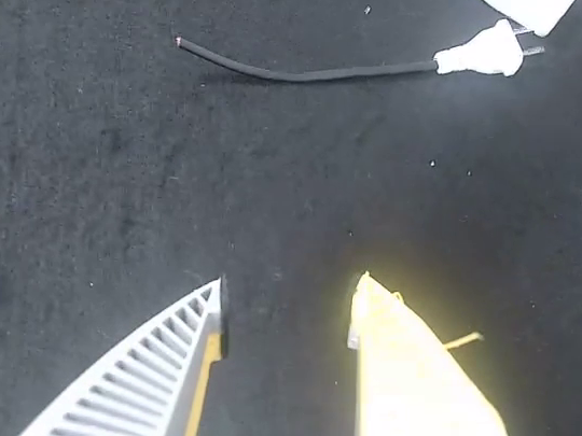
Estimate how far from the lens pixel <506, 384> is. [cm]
20.6
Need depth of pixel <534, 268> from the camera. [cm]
22.2
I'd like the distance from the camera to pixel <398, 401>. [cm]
8.5
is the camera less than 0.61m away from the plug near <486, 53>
yes
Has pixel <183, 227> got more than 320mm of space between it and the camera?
no
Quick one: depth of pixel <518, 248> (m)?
0.225
